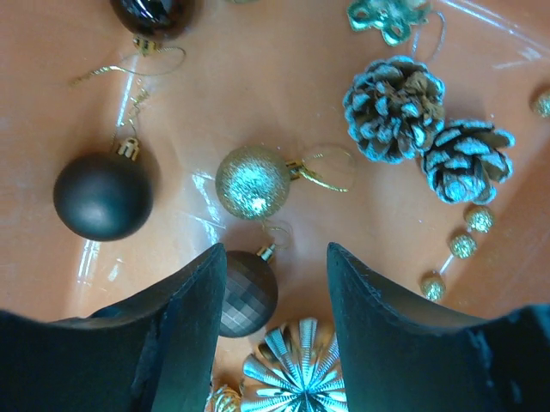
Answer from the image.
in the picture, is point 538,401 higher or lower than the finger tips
lower
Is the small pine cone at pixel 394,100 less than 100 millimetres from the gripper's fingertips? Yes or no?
yes
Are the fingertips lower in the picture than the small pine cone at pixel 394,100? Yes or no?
yes
